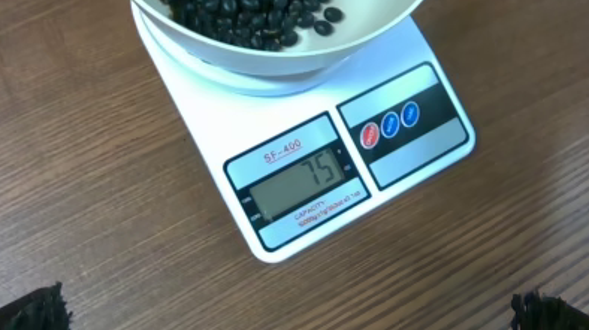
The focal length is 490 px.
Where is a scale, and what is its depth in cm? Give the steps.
Position in the image: (322, 139)
Edge pixels: (194, 138), (412, 23)
Size in pixels = sqrt((412 - 194)^2 + (138 - 23)^2) = 246 px
Actual size ≈ 14.9 cm
Depth = focal length * actual size / size in pixels = 490 * 14.9 / 246 = 29.7 cm
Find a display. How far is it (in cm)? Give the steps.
Position in the image: (314, 173)
Edge pixels: (257, 206), (337, 162)
Size in pixels = sqrt((337 - 257)^2 + (206 - 162)^2) = 91 px
Actual size ≈ 5.1 cm
Depth = focal length * actual size / size in pixels = 490 * 5.1 / 91 = 27.5 cm
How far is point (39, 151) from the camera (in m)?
0.272
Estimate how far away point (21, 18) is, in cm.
28.8
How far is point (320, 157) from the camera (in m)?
0.274
